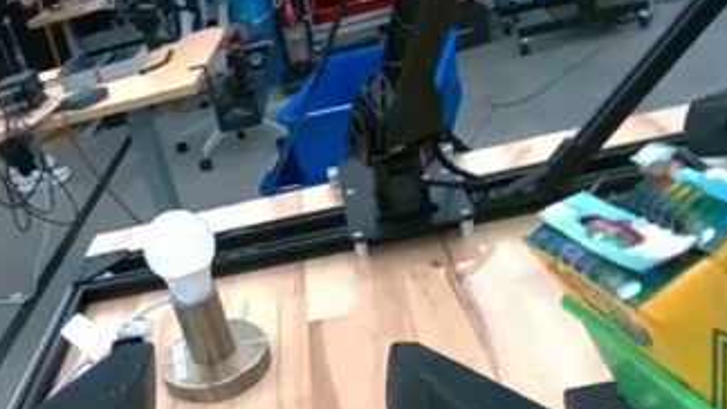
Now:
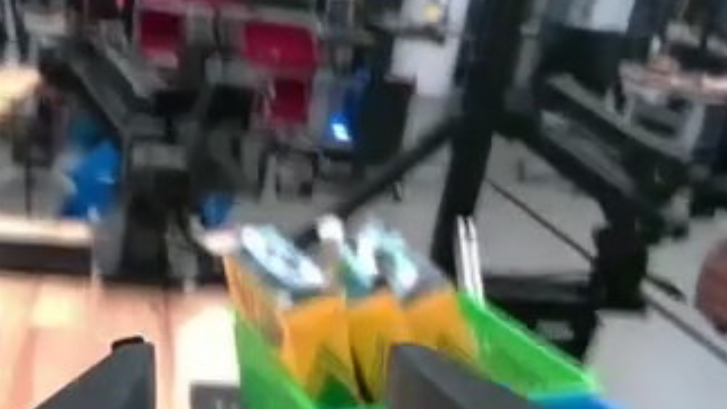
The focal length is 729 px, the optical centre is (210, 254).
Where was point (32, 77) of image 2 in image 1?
[213, 36]
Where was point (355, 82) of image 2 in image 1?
out of view
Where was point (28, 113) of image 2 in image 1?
[220, 71]
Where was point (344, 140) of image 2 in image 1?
out of view
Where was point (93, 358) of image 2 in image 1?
[389, 343]
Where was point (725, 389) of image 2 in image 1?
out of view
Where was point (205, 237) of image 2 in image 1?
[463, 161]
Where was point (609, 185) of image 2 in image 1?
out of view
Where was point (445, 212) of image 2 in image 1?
out of view
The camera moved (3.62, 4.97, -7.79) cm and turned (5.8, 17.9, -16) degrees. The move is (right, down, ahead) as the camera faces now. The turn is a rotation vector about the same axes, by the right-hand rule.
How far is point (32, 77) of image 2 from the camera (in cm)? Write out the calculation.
Same point in image 1: (213, 36)
Lens distortion: small
Without the rotation = (213, 36) rotated by (-5.8, -17.9, 16) degrees = (36, 85)
Parallax in y = 85 - 77 = 8 px, too small to triangulate
Depth by eye ≈ 231.9 cm
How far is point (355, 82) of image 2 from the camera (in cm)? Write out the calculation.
Same point in image 1: out of view, so can't triangulate
Depth by eye ≈ 414.3 cm
